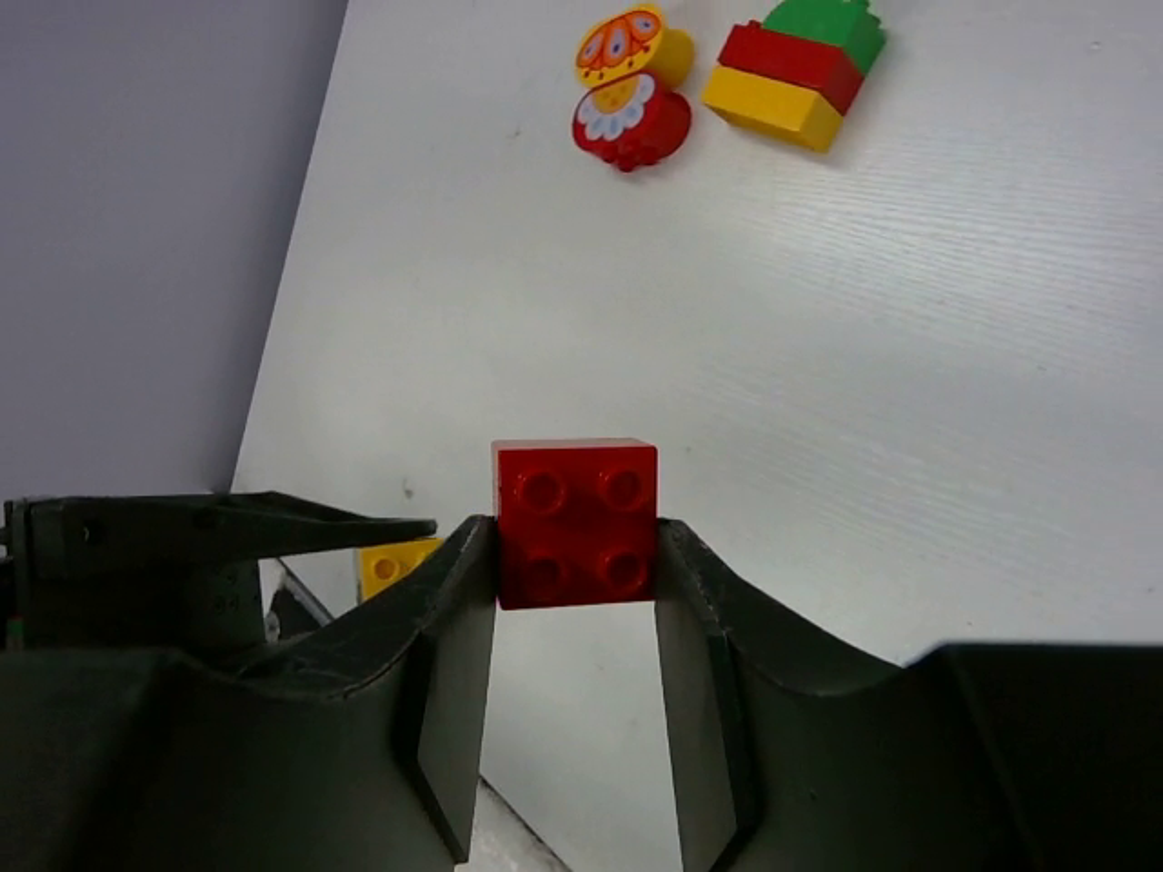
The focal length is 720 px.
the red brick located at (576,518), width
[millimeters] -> Roughly 31 mm.
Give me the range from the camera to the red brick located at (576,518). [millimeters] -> I'd say 139 mm.
